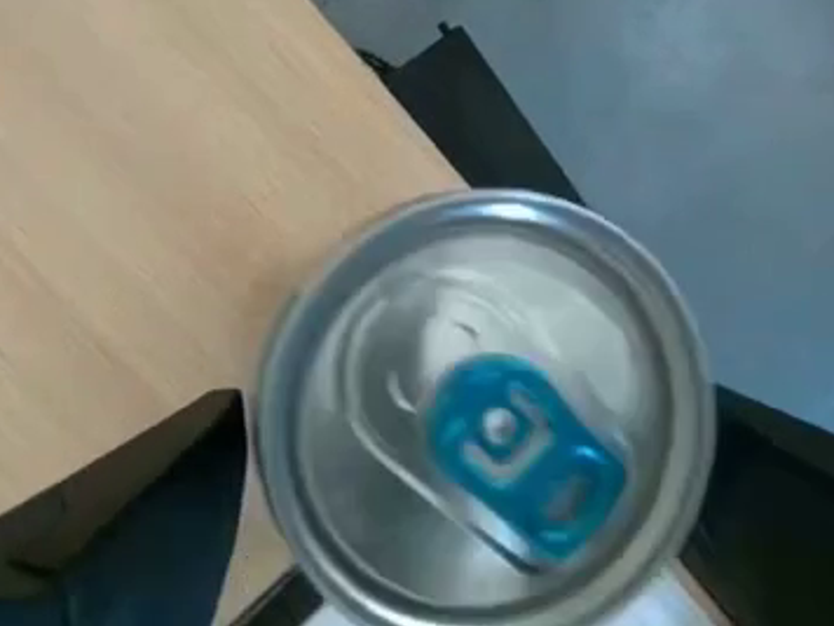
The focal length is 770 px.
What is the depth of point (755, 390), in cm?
125.8
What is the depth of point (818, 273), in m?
1.273
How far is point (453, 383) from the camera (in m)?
0.097
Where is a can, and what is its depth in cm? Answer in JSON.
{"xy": [483, 411], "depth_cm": 9.7}
